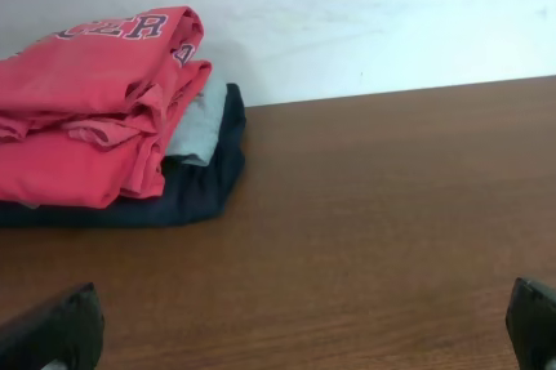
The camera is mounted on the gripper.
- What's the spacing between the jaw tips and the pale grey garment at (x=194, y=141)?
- 33.4 centimeters
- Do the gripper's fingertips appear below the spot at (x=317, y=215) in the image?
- Yes
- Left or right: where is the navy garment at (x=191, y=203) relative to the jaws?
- Left
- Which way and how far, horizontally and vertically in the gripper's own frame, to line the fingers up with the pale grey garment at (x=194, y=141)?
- Left: 11.0 centimeters, down: 9.6 centimeters
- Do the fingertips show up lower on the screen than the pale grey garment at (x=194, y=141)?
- Yes
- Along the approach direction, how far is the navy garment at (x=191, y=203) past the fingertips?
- 25.6 centimeters
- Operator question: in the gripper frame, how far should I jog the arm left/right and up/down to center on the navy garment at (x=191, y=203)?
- Left: 10.7 centimeters, down: 13.8 centimeters
